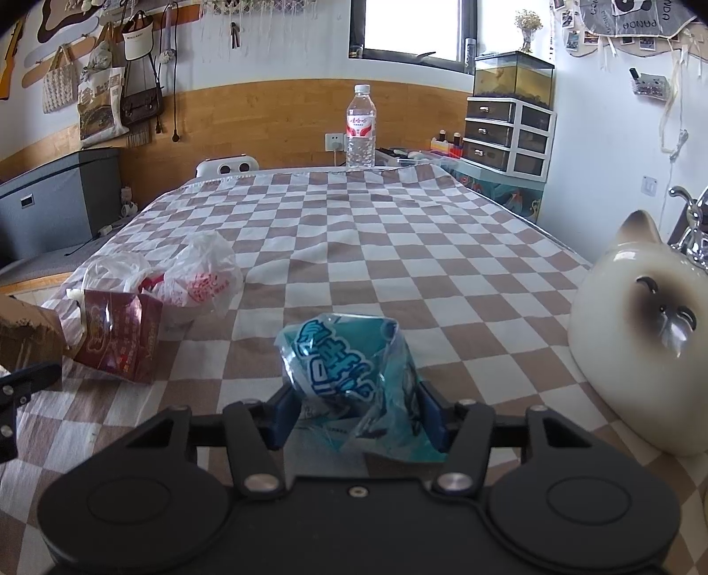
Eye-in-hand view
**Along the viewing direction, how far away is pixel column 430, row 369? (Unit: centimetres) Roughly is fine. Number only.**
20

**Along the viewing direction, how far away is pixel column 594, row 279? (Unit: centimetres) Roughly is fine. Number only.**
20

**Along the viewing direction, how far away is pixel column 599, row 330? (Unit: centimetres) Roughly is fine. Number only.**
18

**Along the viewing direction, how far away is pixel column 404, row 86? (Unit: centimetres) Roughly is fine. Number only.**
128

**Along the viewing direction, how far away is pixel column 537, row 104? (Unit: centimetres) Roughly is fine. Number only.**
89

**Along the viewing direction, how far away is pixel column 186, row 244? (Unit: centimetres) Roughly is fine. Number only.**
37

